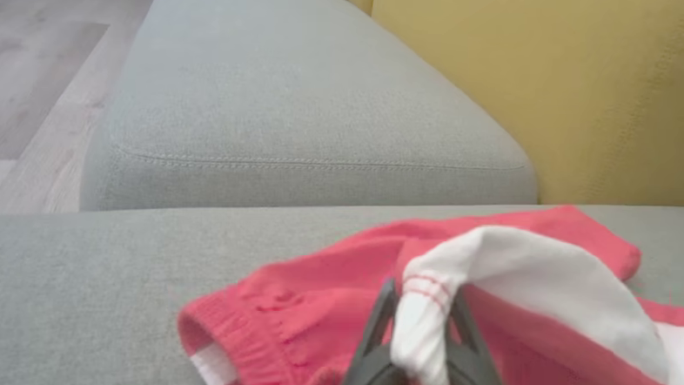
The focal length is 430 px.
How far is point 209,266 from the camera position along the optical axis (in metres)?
0.260

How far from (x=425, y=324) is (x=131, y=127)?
48.4cm

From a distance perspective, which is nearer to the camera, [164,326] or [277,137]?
[164,326]

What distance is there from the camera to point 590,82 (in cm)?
55.4

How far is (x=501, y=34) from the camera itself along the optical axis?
0.755 m

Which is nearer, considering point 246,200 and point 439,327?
point 439,327

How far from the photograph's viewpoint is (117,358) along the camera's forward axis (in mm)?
196

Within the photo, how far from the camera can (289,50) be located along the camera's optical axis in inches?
28.22

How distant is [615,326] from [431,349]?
89 millimetres

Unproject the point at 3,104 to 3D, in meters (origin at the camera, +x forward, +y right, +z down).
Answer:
(1.286, -0.878, -0.225)

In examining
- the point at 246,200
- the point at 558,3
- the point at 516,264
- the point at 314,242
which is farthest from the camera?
the point at 558,3

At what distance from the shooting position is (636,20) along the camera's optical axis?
1.618 feet

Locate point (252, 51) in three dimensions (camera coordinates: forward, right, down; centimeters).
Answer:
(68.7, -12.6, -20.3)

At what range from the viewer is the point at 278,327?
15.8 cm

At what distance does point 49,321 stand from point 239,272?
90 mm

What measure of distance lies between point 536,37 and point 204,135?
1.704 feet

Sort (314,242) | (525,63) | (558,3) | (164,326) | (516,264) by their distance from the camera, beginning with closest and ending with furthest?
(516,264) < (164,326) < (314,242) < (558,3) < (525,63)

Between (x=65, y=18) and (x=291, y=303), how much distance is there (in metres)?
2.323

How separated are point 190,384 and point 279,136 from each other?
0.345 meters

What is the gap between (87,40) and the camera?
72.54 inches

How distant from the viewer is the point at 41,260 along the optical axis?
0.257m

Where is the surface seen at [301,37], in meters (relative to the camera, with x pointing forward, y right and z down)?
(0.812, -0.066, -0.270)

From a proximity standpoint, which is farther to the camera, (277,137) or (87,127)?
(87,127)
